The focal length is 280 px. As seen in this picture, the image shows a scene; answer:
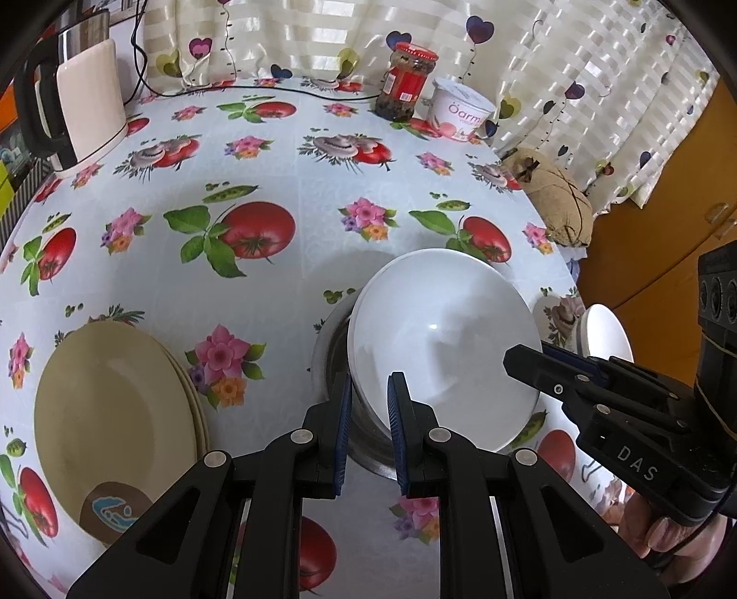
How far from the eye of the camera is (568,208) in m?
0.503

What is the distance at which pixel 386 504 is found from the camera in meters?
0.159

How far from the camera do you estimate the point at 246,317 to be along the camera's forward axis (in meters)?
0.191

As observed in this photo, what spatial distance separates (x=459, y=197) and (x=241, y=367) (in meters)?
0.304

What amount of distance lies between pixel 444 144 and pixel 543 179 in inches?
12.22

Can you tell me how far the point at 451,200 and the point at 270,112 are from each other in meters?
0.287

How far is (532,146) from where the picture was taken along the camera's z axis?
59.9 centimetres

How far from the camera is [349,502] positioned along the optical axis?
0.154 metres

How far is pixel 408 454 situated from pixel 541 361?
0.097 m

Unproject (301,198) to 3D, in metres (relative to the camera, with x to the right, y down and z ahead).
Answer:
(-0.062, -0.107, 0.254)

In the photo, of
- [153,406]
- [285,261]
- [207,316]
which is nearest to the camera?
[153,406]

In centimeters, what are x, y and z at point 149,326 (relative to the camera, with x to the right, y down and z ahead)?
(-16.2, 1.2, 16.6)

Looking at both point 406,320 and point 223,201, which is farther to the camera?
point 223,201

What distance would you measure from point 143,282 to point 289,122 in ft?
0.924

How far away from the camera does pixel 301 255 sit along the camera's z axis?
0.225 metres

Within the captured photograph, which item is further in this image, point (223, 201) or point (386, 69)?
point (386, 69)

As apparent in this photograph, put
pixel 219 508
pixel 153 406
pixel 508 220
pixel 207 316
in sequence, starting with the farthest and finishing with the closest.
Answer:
1. pixel 508 220
2. pixel 207 316
3. pixel 153 406
4. pixel 219 508

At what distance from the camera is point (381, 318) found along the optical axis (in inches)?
6.03

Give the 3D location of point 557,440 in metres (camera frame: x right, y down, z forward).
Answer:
(0.185, 0.127, 0.208)

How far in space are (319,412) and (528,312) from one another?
132 mm

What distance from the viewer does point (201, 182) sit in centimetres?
23.5

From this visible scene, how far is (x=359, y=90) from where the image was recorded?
422 millimetres

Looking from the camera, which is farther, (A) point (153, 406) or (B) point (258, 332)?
(B) point (258, 332)
